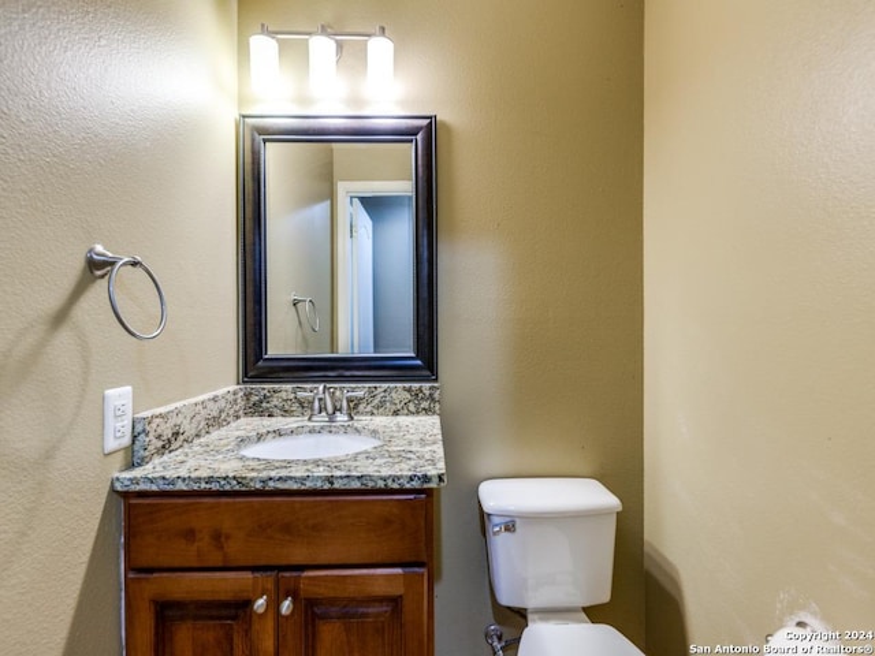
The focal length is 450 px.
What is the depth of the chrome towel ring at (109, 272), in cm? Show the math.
Edge pixels: (98, 244), (152, 340)
True size ≈ 20.6 cm
Size in the image = √((152 - 98)² + (340 - 244)²) = 110 px
Depth = focal length · true size / size in the image = 450 · 20.6 / 110 = 84.3 cm
